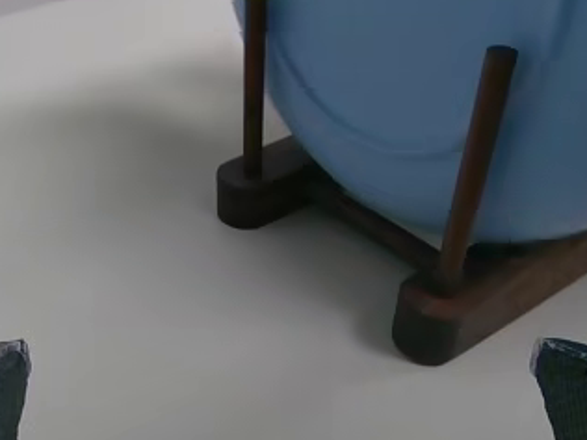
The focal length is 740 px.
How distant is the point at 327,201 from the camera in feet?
0.942

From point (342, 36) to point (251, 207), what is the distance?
0.248 ft

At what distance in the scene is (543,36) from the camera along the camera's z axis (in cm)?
18.2

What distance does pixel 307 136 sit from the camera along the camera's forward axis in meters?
0.266

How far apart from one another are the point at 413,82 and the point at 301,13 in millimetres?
49

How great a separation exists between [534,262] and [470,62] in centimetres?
8.0

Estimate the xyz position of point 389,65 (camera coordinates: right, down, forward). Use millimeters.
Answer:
(27, -44, 223)

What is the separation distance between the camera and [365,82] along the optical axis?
0.764 ft

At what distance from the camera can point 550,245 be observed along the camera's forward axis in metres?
0.255

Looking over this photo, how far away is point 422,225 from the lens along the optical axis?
24.6 centimetres

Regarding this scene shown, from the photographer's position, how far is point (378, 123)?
9.24 inches

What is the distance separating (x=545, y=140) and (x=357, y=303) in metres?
0.084

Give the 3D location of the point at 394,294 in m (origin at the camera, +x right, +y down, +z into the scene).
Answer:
(0.034, 0.026, 0.256)

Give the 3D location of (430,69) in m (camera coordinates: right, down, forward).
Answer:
(0.036, -0.040, 0.211)

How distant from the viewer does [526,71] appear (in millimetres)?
188

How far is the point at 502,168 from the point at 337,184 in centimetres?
9.1

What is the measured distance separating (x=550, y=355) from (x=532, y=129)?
0.106 meters

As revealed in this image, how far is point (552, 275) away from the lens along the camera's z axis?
0.254 metres
